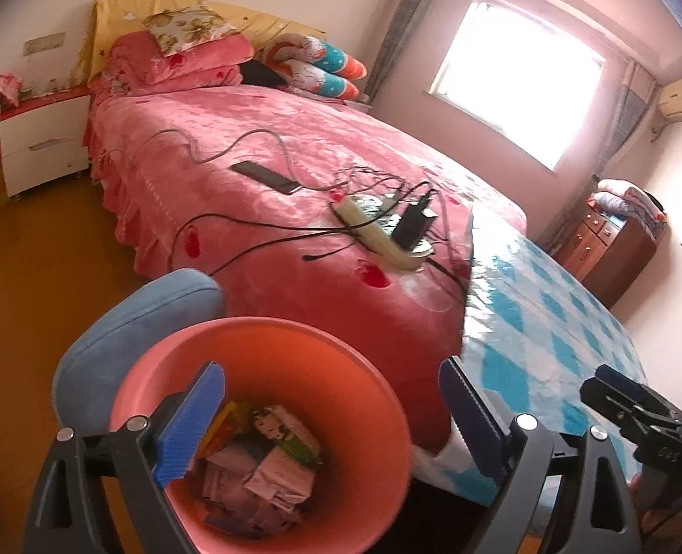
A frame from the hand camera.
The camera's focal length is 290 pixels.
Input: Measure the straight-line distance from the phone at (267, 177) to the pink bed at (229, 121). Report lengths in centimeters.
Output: About 45.5 cm.
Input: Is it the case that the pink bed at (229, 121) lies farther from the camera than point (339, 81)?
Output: No
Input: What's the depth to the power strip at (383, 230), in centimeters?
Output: About 45.5 cm.
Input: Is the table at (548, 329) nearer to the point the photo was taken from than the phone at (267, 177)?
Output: Yes
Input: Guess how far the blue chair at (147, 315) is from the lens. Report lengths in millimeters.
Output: The camera is 235 mm from the blue chair at (147, 315).
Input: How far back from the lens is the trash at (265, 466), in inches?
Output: Close to 9.0 in.
